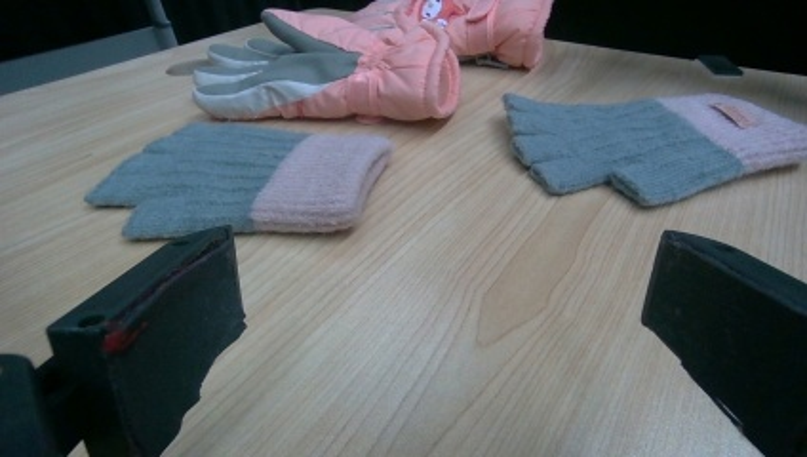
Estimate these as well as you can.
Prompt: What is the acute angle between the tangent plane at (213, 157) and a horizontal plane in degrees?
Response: 2

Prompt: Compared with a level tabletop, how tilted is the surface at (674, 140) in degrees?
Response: 3

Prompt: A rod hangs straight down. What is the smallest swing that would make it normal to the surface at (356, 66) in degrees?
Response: 21

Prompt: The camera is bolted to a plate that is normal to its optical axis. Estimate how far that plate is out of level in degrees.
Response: 51

